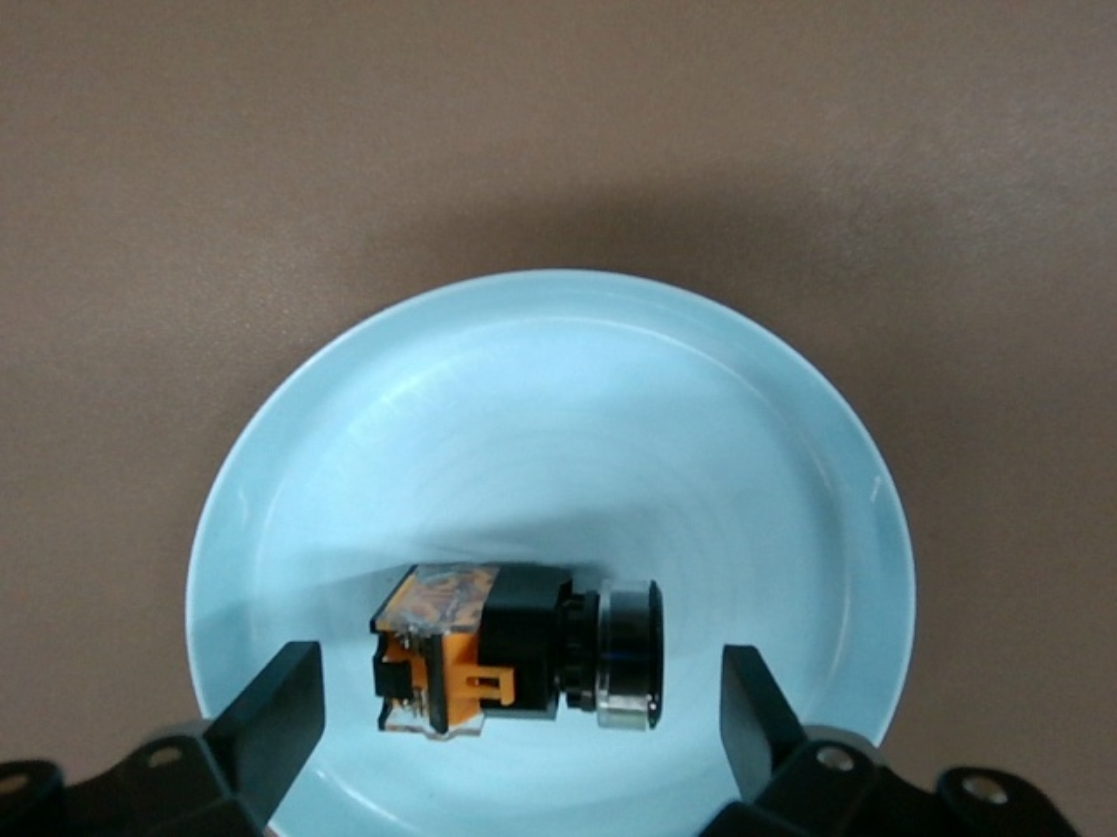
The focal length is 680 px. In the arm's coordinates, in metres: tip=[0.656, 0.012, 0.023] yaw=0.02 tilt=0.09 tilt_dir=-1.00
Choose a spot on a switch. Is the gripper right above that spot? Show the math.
Switch: pixel (515, 646)
Where the gripper would land: (521, 681)
Offset right in the image: about -0.001 m
Offset up in the image: about 0.015 m
Image right, in the arm's axes = (cos(yaw), sin(yaw)) = (cos(0.02), sin(0.02)) = (1.000, 0.020)
Image up, in the arm's axes = (-sin(yaw), cos(yaw)) = (-0.020, 1.000)
Move = offset right * image right + offset up * image up = -0.001 * (1.000, 0.020) + 0.015 * (-0.020, 1.000) = (-0.001, 0.015) m
New position = tip + move = (0.656, 0.012) + (-0.001, 0.015) = (0.655, 0.027) m
Distance to move = sqrt((-0.001)^2 + 0.015^2) = 0.015 m
Lined up (within 0.02 m)? 0.015 < 0.02, so yes
